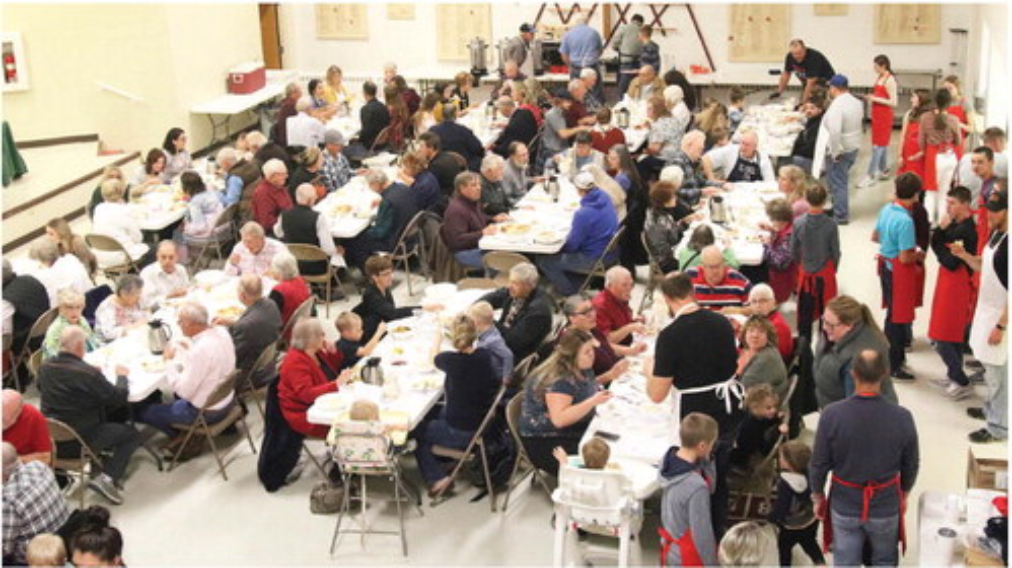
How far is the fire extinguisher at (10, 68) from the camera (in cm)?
1587.5
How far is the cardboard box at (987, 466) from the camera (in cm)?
678.9
